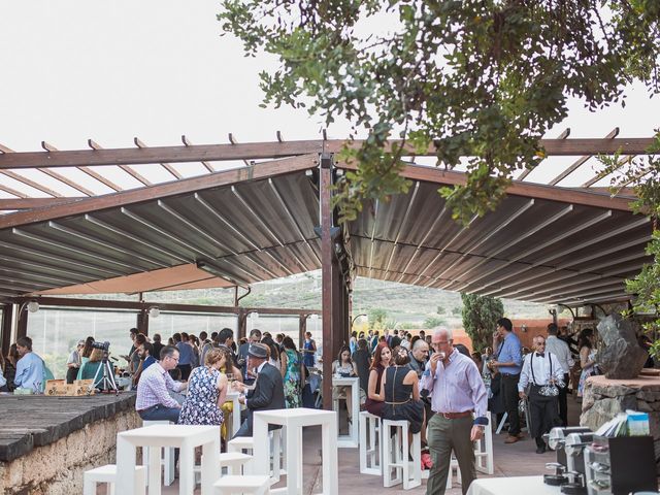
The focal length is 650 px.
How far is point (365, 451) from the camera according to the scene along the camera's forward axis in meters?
7.32

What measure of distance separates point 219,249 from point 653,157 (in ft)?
30.1

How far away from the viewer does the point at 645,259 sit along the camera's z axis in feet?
37.3

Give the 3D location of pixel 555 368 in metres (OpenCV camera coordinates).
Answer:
(2.81, 1.51, 8.11)

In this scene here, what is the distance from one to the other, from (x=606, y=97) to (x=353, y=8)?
48.7 inches

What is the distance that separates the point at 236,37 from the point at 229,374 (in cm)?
512

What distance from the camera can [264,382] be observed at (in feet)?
19.0

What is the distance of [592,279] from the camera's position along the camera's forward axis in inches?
588

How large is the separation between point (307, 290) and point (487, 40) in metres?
53.8

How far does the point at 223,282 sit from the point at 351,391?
27.1 ft

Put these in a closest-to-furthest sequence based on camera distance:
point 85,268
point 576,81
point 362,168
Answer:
point 362,168 < point 576,81 < point 85,268

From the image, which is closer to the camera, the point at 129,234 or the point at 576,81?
the point at 576,81

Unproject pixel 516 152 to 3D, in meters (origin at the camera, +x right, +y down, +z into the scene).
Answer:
(0.73, -0.37, 2.53)

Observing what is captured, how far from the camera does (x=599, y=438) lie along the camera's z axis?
2475 millimetres

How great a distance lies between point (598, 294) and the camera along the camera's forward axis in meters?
18.5

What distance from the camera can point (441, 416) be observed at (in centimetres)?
479

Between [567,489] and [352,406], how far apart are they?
702 cm

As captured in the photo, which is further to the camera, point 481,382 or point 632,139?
point 632,139

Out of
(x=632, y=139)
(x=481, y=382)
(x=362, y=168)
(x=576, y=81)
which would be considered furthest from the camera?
(x=632, y=139)

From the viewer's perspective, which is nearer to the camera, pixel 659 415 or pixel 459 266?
pixel 659 415

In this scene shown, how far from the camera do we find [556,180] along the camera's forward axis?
31.7ft

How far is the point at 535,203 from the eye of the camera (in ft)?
26.6

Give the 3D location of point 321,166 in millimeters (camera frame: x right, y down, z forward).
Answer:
(-107, -990, 7945)
